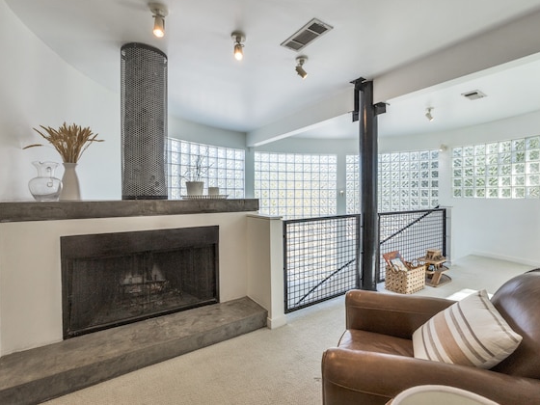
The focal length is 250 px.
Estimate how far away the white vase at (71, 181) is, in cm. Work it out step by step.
Endpoints: (70, 162), (70, 200)
Actual size ≈ 29.1 cm
Size in the image = 200 - 162 = 38 px
Distance from the camera = focal length × actual size / size in the image = 250 × 29.1 / 38 = 191.4 cm
